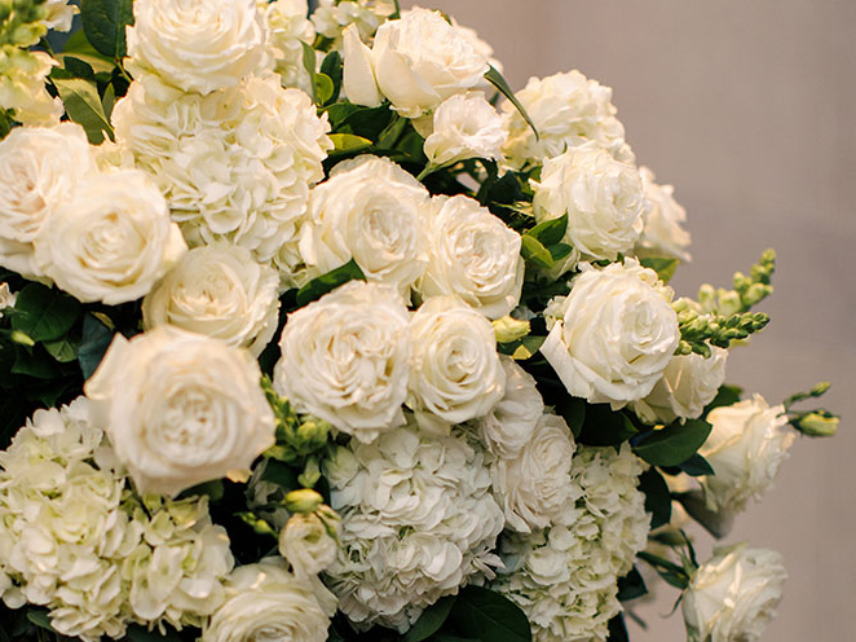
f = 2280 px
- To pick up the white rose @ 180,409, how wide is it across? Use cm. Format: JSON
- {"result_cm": 8.2}
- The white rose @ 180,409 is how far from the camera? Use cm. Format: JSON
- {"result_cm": 98.6}
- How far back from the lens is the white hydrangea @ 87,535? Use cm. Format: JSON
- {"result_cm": 103.9}
